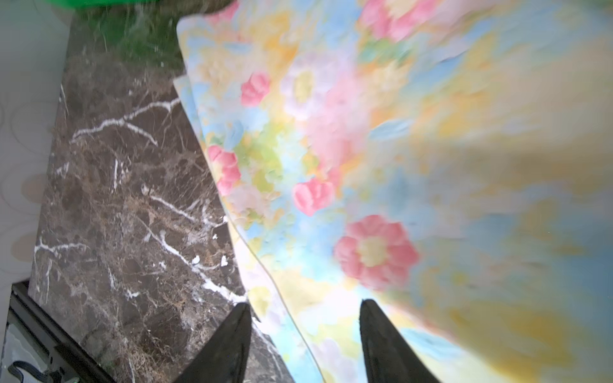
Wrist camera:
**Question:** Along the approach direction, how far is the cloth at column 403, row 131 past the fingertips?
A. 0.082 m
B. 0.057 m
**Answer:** A. 0.082 m

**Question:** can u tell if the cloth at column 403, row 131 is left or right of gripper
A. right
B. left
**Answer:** A. right

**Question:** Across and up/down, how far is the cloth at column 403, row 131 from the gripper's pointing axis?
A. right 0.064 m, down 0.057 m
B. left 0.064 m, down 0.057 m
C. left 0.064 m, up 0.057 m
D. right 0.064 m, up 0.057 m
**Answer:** D. right 0.064 m, up 0.057 m

